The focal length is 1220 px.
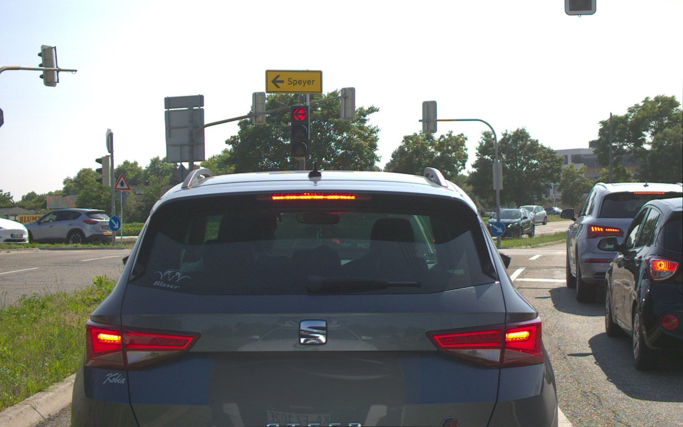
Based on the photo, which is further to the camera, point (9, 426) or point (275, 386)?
point (9, 426)

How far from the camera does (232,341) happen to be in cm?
400

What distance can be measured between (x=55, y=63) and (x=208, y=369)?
1493 inches

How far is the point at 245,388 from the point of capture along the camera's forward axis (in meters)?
4.08

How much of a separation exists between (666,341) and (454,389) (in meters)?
6.27

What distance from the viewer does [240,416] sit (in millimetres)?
3982

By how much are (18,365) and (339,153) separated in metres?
61.2

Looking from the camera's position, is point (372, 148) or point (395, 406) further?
point (372, 148)

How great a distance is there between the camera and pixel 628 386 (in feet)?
31.3

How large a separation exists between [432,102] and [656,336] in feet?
137

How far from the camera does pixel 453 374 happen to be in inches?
157

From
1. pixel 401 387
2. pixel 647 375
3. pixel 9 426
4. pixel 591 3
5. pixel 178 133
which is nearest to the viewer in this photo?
pixel 401 387

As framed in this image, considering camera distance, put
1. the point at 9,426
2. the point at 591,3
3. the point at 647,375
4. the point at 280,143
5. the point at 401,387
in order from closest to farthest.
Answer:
1. the point at 401,387
2. the point at 9,426
3. the point at 647,375
4. the point at 591,3
5. the point at 280,143

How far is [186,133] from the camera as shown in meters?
52.9

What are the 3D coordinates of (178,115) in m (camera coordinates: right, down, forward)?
(-6.99, -4.06, 52.97)

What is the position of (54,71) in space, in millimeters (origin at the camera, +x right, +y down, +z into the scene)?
(-9423, -4536, 40356)

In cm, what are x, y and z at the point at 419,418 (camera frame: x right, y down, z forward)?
(26, 68, 399)

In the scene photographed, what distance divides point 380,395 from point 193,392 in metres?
0.62

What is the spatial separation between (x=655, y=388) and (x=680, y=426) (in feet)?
5.13

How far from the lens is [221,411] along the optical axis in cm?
399

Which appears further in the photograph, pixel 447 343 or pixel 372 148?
pixel 372 148

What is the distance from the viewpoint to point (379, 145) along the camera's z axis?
68.6 meters

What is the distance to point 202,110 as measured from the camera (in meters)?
52.0
